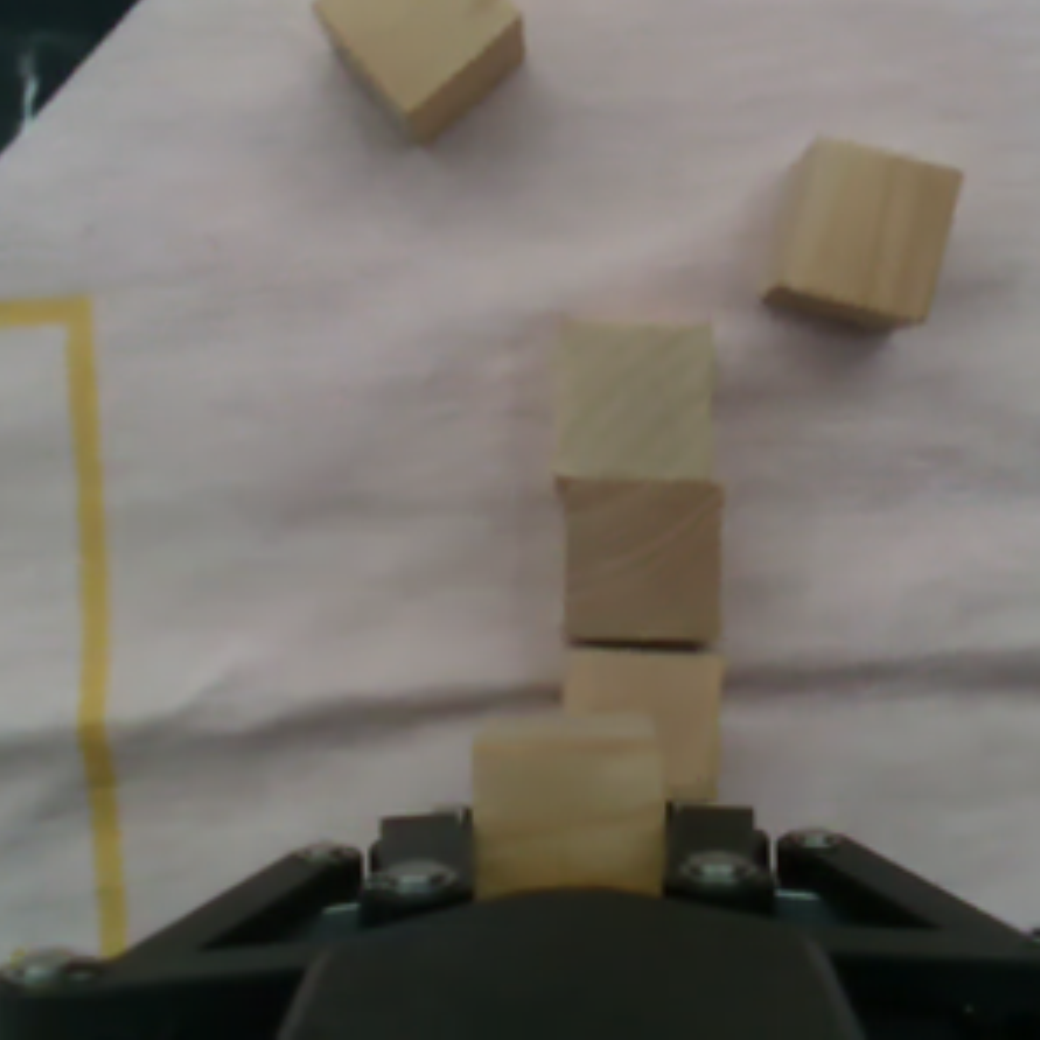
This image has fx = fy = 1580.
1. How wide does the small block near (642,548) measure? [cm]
Just about 2.9 cm.
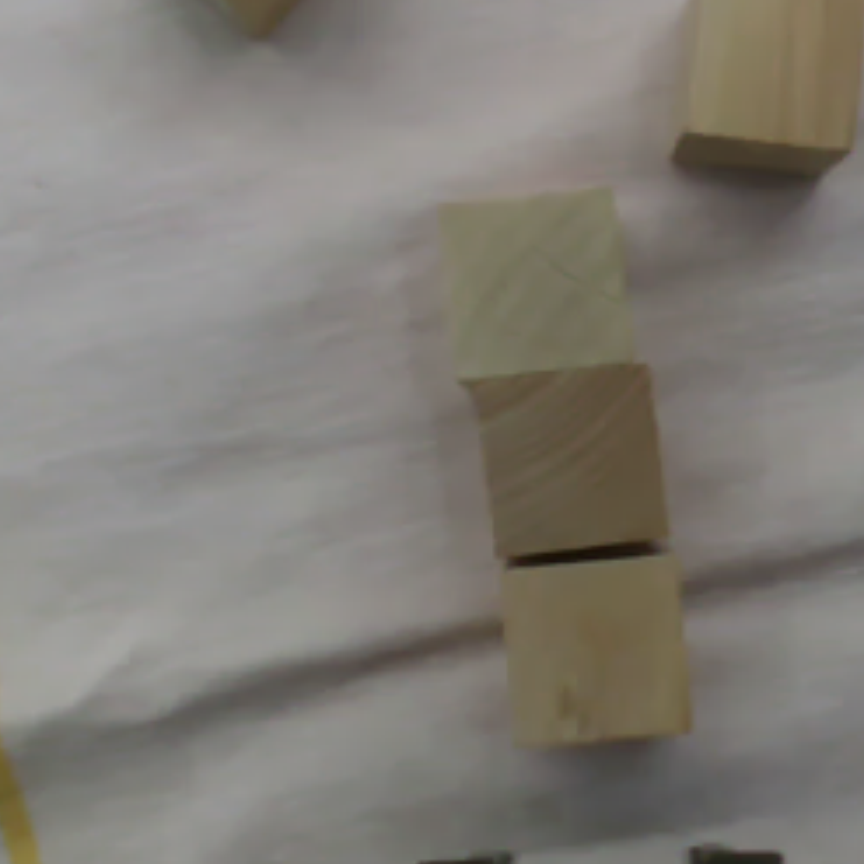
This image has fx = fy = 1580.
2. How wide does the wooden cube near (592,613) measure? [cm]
Just about 3.0 cm.
